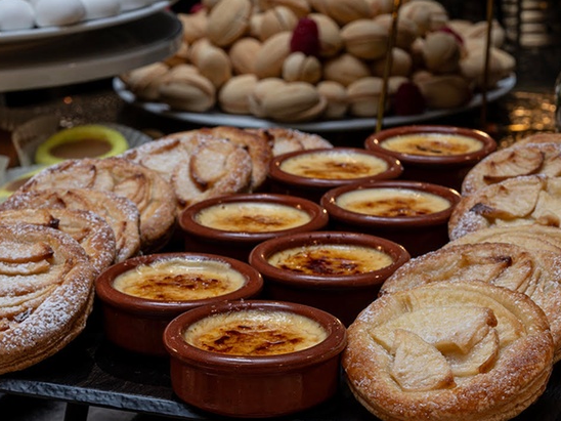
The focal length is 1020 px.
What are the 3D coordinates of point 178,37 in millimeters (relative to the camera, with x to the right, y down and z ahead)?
(-301, -511, 2994)

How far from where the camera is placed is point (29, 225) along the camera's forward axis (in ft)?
5.31

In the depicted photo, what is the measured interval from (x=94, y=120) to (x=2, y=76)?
94 centimetres

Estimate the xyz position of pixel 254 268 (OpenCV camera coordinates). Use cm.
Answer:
(-4, 9, 160)

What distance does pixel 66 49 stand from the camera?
2.79m

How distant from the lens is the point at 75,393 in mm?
1390

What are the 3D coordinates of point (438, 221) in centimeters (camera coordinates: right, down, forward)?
(28, 2, 185)

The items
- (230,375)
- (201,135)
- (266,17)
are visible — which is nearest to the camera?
(230,375)

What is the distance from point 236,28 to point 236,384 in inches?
101

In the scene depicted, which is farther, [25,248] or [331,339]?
[25,248]

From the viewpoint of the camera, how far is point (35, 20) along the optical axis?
258cm

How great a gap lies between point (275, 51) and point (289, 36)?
8 centimetres

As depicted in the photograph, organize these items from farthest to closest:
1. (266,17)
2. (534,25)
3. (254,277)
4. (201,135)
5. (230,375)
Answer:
(534,25) > (266,17) > (201,135) > (254,277) > (230,375)

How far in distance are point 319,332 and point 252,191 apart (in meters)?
0.77

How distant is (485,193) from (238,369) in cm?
78

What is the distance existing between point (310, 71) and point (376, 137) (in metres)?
1.15

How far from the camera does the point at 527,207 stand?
182cm

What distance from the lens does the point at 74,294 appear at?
1.47m

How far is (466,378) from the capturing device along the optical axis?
1.29 metres

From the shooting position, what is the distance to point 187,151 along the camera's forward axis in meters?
2.22

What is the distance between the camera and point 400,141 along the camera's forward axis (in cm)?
237

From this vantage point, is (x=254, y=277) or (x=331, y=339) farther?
(x=254, y=277)

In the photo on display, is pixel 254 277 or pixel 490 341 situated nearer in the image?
pixel 490 341
